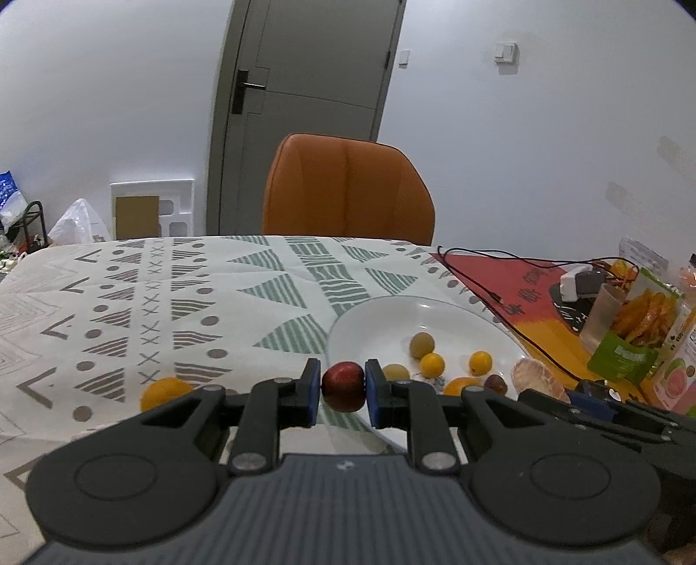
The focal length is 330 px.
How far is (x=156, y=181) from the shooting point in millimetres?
1376

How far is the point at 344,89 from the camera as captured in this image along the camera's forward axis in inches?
58.98

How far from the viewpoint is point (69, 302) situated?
10.79 inches

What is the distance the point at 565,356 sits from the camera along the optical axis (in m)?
0.39

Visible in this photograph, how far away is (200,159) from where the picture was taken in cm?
143.4

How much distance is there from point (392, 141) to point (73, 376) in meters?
1.70

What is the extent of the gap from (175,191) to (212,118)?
41.5 cm

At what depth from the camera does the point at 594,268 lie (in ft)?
1.75

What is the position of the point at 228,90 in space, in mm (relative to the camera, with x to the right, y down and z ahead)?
(-575, -984, 1296)

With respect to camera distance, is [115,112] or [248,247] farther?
[115,112]

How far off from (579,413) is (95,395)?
1.112 ft

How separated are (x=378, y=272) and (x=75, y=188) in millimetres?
1721

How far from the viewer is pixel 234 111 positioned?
1.37 meters

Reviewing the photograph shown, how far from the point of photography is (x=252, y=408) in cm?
8.1

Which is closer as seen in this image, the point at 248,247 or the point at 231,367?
the point at 231,367

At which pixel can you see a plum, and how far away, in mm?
[342, 386], 126 mm

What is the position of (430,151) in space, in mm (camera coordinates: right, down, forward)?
(381, -617, 1317)

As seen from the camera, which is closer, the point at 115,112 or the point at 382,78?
the point at 115,112
